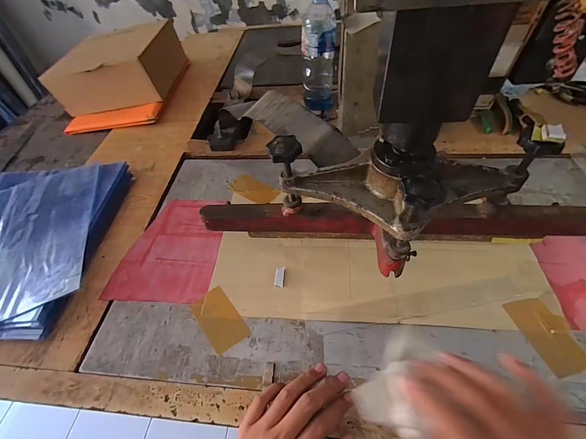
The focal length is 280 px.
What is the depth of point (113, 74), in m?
0.669
